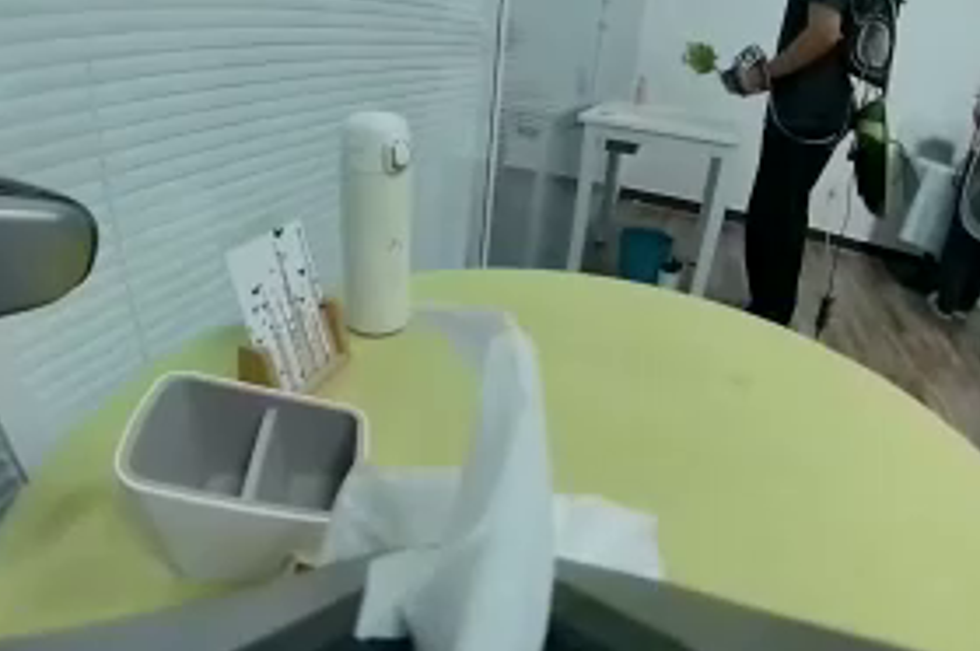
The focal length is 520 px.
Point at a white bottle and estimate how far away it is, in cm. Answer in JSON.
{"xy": [379, 187], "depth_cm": 43.4}
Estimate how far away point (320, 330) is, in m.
0.44
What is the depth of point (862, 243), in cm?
287.5
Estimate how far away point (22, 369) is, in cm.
41.6
